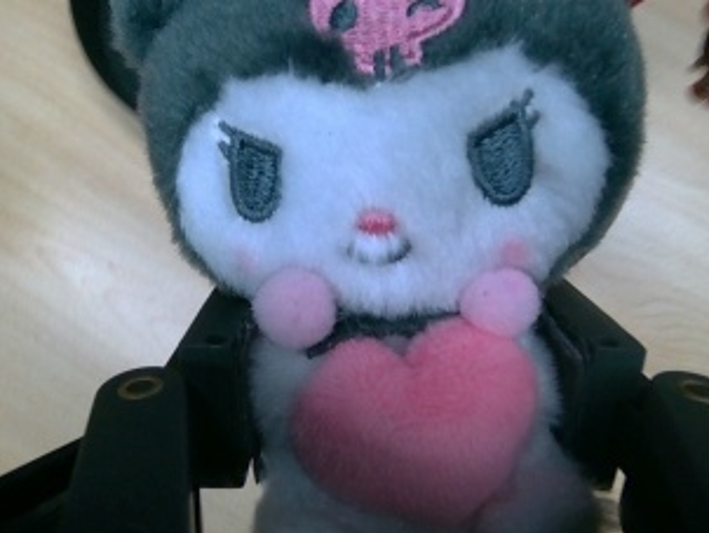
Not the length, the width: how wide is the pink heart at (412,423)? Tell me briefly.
3 cm, roughly.

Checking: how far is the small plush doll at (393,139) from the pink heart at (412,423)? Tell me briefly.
Best guess: 3 cm.

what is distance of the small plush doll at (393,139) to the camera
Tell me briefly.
Close to 6 cm.

